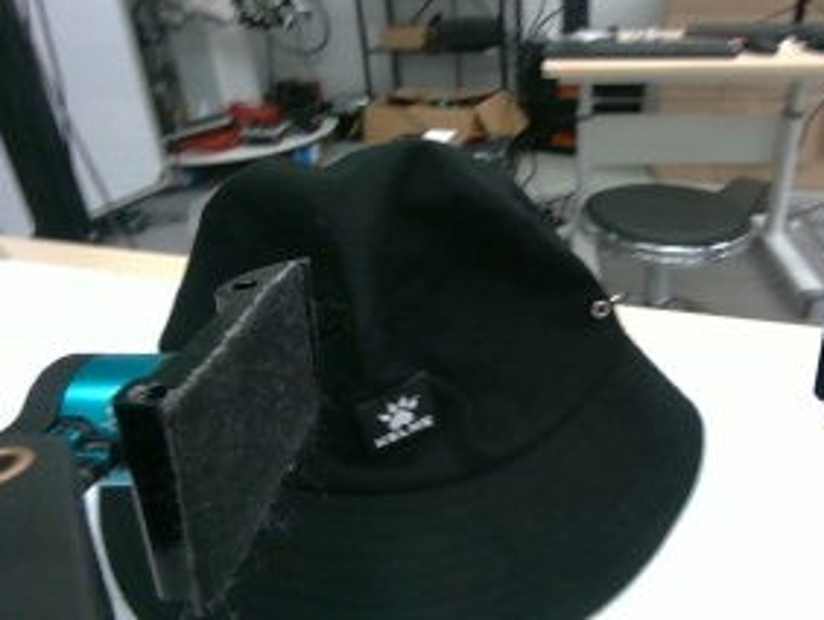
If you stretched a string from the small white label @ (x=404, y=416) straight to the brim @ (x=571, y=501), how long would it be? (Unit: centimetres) ~8.1 centimetres
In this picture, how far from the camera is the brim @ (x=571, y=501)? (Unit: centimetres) ~27.1 centimetres
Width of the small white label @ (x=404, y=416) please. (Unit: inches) ~1.1 inches
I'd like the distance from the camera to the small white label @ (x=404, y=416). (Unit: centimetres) ~25.3 centimetres
